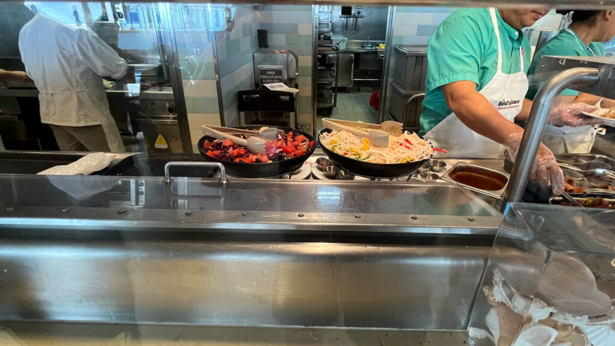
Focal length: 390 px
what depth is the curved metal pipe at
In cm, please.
97.7 centimeters
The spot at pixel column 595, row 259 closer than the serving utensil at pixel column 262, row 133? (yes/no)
Yes
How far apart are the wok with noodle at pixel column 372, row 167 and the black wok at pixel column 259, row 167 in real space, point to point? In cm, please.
36.7 centimeters
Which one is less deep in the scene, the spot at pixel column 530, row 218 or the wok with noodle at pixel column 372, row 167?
The spot at pixel column 530, row 218
